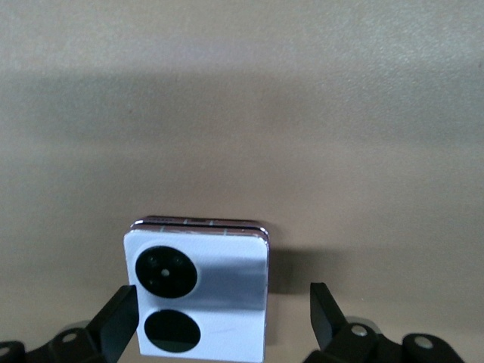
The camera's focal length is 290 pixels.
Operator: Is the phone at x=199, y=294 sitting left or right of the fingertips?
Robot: Left
